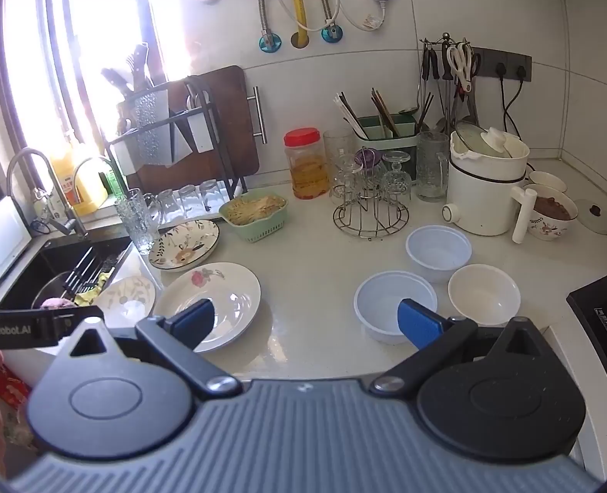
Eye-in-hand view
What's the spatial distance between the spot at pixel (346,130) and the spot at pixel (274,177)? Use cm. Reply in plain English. I get 25.9 centimetres.
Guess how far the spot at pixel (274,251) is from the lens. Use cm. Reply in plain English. The spot at pixel (274,251) sits about 58.7 centimetres away.
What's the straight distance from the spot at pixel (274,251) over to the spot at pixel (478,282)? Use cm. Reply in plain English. Around 39.4 centimetres.
